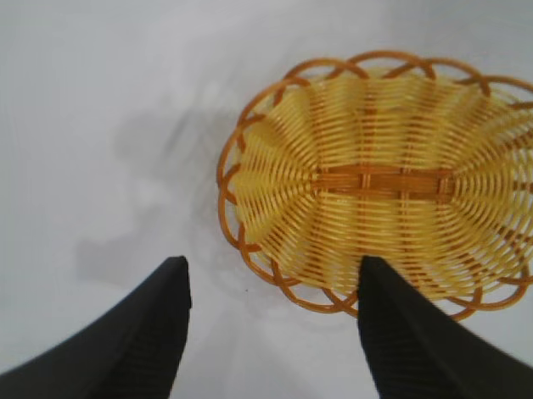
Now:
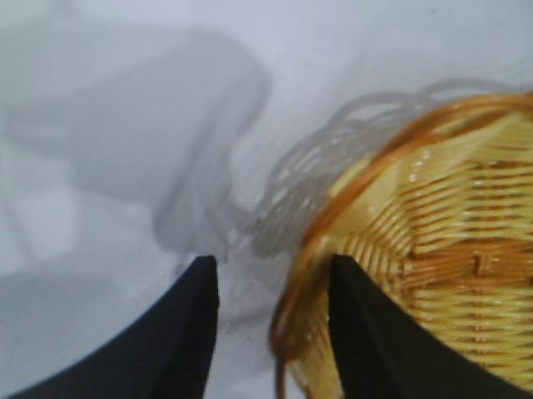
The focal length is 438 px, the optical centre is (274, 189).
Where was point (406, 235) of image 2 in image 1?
[314, 155]
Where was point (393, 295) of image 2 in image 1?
[306, 194]
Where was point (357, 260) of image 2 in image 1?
[281, 166]
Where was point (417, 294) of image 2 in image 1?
[323, 194]
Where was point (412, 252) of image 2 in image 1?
[317, 167]
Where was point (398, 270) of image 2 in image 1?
[309, 178]
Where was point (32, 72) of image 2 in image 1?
[112, 57]
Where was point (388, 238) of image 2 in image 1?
[301, 155]
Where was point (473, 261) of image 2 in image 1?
[357, 177]
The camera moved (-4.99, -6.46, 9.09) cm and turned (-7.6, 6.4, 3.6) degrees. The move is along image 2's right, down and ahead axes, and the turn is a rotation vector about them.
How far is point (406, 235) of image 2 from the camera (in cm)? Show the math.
Same point in image 1: (314, 155)
Lens distortion: small
Corrected for the turn = (314, 155) rotated by (7.6, -6.4, -3.6) degrees = (261, 95)
Parallax in x = 261 − 406 = -145 px
Pixels from centre = 261 − 274 = -13 px
Depth = (focal length × move right − pixels from centre × move ahead) ÷ parallax = (438 × (-4.99) − (-13) × 9.09) ÷ (-145) = (-2185.62 − (-118.17)) ÷ (-145) = -2067.45 ÷ (-145) = 14.3 cm
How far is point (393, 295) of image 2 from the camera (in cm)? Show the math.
Same point in image 1: (306, 194)
Lens distortion: small
Corrected for the turn = (306, 194) rotated by (7.6, -6.4, -3.6) degrees = (255, 135)
Parallax in y = 135 − 295 = -160 px
Pixels from centre = 135 − 189 = -54 px
Depth = (focal length × move down − pixels from centre × move ahead) ÷ parallax = (438 × (-6.46) − (-54) × 9.09) ÷ (-160) = (-2829.48 − (-490.86)) ÷ (-160) = -2338.62 ÷ (-160) = 14.6 cm
